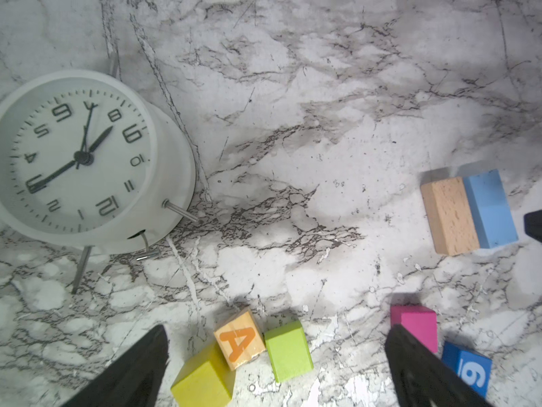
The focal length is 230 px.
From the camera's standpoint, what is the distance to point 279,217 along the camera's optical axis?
0.194 metres

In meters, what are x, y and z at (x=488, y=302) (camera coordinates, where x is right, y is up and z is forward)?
(0.193, -0.082, 0.196)

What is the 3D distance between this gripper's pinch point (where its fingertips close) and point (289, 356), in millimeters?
93

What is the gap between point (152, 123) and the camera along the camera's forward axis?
14.2 cm

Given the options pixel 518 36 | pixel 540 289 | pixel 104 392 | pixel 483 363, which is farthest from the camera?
pixel 518 36

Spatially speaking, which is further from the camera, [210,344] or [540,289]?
[540,289]

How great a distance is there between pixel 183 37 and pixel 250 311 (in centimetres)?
22.9

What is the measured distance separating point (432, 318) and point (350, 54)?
0.740 ft

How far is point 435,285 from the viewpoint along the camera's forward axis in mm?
195

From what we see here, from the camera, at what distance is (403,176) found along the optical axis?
20.4 centimetres

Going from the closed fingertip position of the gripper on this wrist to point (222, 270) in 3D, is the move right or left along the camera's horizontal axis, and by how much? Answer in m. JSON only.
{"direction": "left", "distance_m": 0.041}

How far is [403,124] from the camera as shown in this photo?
21.0 centimetres

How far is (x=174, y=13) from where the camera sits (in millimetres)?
210

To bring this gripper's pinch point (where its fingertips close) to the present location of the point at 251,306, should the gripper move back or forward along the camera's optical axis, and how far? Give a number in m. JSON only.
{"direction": "forward", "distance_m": 0.092}

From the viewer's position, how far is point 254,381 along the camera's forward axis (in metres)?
0.179

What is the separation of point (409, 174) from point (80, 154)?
251 millimetres

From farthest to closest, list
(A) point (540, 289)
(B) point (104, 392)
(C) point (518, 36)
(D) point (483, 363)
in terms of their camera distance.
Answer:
1. (C) point (518, 36)
2. (A) point (540, 289)
3. (D) point (483, 363)
4. (B) point (104, 392)

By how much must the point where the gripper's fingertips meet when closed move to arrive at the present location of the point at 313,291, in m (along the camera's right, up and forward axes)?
(0.035, -0.016, 0.096)

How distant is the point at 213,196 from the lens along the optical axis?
19.3 centimetres

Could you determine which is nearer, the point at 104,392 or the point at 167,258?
the point at 104,392

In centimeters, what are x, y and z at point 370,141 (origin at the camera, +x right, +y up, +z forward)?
(9.1, 5.3, 20.6)

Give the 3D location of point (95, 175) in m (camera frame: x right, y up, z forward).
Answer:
(-0.111, 0.016, 0.148)

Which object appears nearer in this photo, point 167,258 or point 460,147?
point 167,258

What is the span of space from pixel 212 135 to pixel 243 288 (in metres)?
0.123

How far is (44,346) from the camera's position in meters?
0.173

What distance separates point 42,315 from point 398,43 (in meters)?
0.374

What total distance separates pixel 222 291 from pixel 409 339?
14.0 cm
